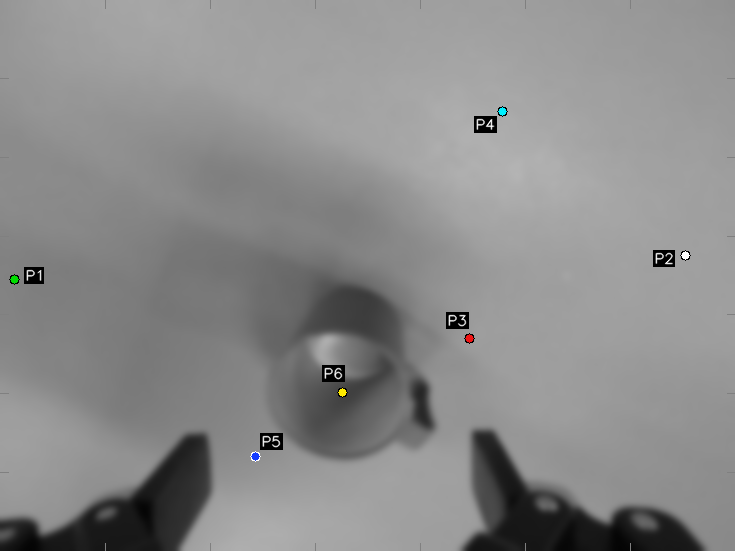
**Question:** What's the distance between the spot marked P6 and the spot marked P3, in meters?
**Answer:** ~0.100 m

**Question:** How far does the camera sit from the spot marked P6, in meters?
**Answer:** ~0.313 m

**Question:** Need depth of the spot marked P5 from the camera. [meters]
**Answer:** ~0.365 m

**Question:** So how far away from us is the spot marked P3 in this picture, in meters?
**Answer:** ~0.327 m

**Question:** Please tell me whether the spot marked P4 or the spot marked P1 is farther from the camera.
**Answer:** the spot marked P1

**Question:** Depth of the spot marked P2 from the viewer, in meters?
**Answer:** ~0.302 m

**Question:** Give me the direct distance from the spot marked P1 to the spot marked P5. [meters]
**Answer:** ~0.233 m

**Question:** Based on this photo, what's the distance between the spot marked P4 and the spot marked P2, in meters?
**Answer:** ~0.160 m

